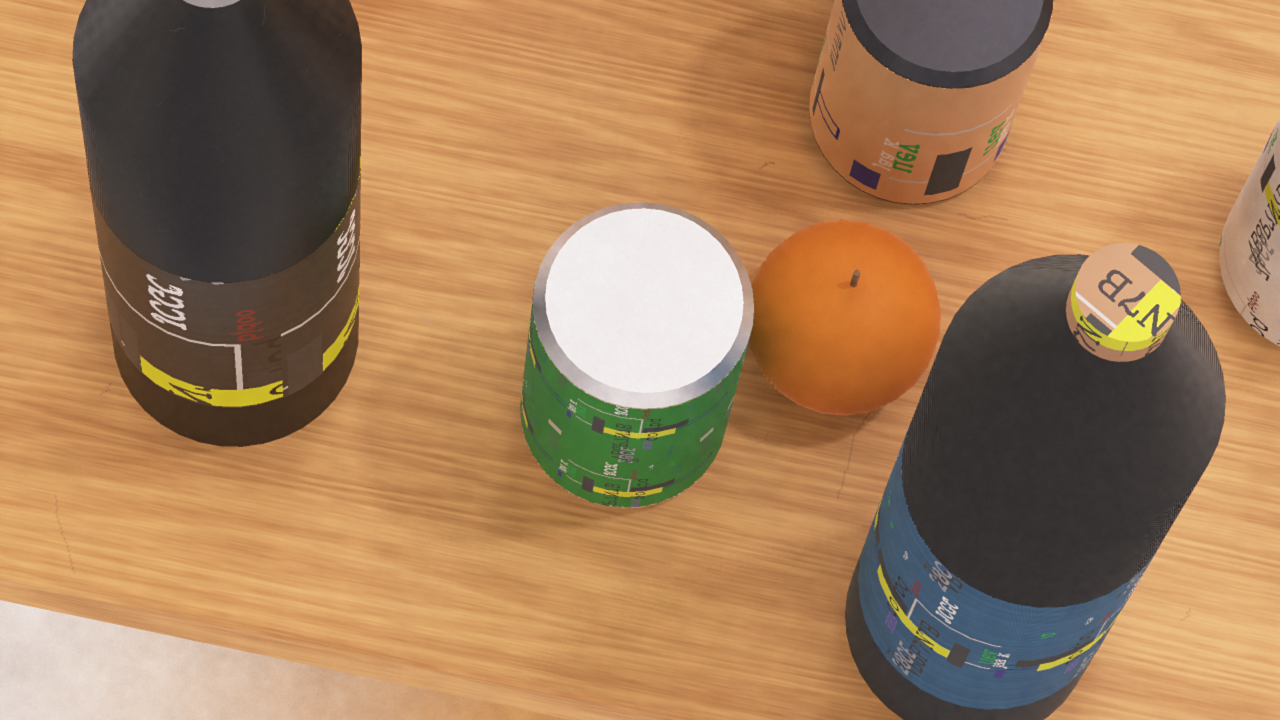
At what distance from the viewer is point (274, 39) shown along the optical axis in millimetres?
1195

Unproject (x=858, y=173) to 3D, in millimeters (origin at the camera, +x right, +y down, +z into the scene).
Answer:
(79, -68, 1474)

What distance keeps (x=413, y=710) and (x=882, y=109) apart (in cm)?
93.0

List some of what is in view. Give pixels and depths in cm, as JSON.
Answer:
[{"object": "bottle", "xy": [1033, 485], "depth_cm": 119.3}]

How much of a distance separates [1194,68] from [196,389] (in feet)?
1.311

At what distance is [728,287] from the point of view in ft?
4.439

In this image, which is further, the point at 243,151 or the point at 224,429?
the point at 224,429

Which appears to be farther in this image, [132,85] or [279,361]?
[279,361]

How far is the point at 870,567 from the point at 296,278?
0.218 metres

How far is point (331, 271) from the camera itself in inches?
52.36

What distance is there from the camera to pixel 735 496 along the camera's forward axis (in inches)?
56.83

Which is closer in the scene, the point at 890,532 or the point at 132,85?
the point at 132,85

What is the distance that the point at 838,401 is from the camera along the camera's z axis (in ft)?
4.656

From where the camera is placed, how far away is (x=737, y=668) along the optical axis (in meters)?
1.421

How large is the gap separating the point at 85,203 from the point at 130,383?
0.254ft

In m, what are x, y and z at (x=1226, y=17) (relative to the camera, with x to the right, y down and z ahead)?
(0.220, -0.129, 1.525)

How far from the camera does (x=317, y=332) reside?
1.367 meters

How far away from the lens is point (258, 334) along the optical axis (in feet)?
4.392
